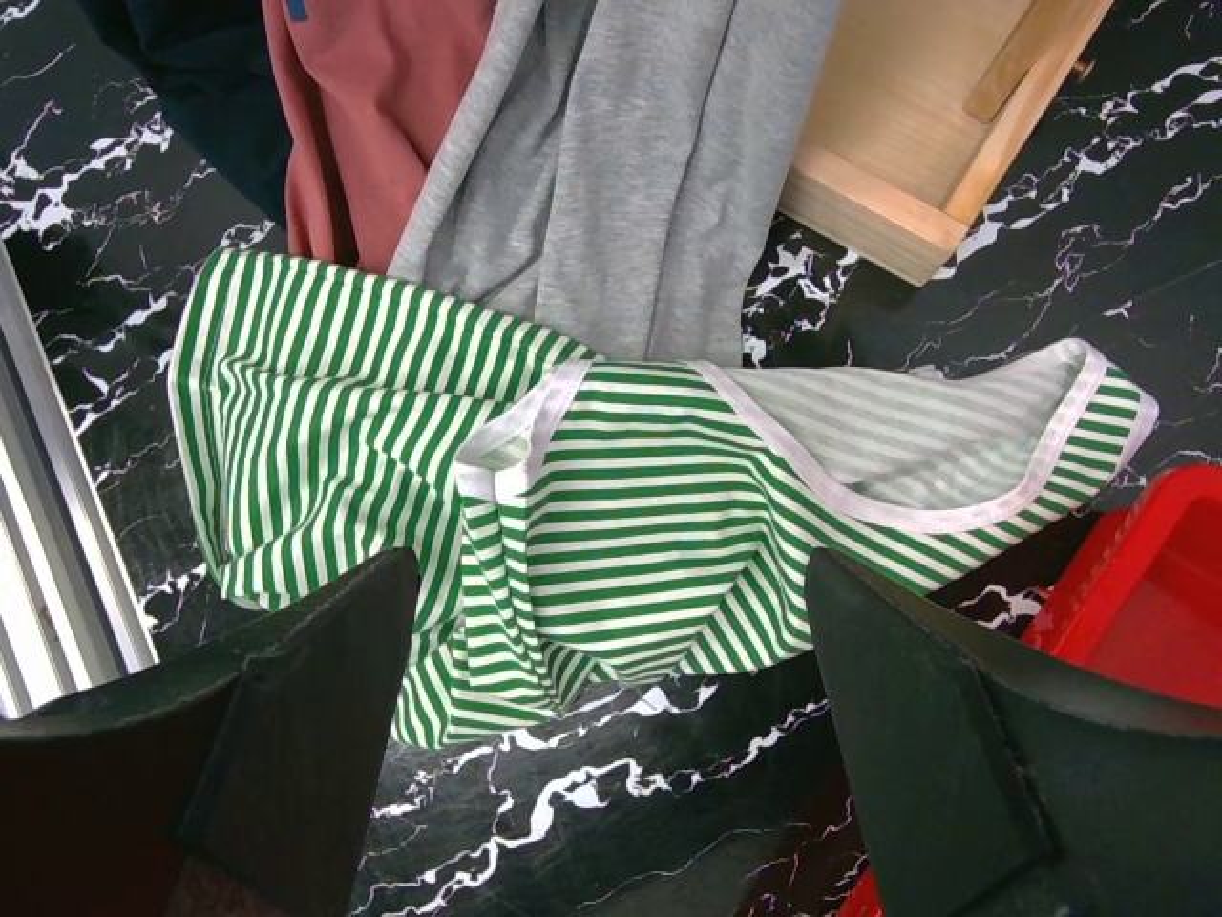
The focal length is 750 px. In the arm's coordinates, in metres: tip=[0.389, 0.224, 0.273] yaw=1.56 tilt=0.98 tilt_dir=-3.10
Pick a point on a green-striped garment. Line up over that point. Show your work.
Green-striped garment: at (613, 520)
Where the gripper would land: (648, 555)
Offset right in the picture ≈ -0.015 m
Offset up in the picture ≈ 0.017 m
Picture right, in the arm's axes = (cos(yaw), sin(yaw)) = (cos(1.56), sin(1.56)) = (0.011, 1.000)
Picture up, in the arm's axes = (-sin(yaw), cos(yaw)) = (-1.000, 0.011)
Move = offset right × picture right + offset up × picture up = -0.015 × (0.011, 1.000) + 0.017 × (-1.000, 0.011) = (-0.017, -0.015) m
New position = tip + move = (0.389, 0.224) + (-0.017, -0.015) = (0.372, 0.209) m
Length of the move = √((-0.017)² + (-0.015)²) = 0.023 m
Lined up before the move (within 0.02 m)? 0.023 ≥ 0.02, so no
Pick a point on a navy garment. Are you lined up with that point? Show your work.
Navy garment: at (201, 52)
Where the gripper would land: (648, 555)
Offset right in the picture ≈ -0.221 m
Offset up in the picture ≈ 0.251 m
Picture right, in the arm's axes = (cos(yaw), sin(yaw)) = (cos(1.56), sin(1.56)) = (0.011, 1.000)
Picture up, in the arm's axes = (-sin(yaw), cos(yaw)) = (-1.000, 0.011)
Move = offset right × picture right + offset up × picture up = -0.221 × (0.011, 1.000) + 0.251 × (-1.000, 0.011) = (-0.253, -0.218) m
New position = tip + move = (0.389, 0.224) + (-0.253, -0.218) = (0.136, 0.006) m
Length of the move = √((-0.253)² + (-0.218)²) = 0.334 m
Lined up (within 0.02 m)? 0.334 ≥ 0.02, so no
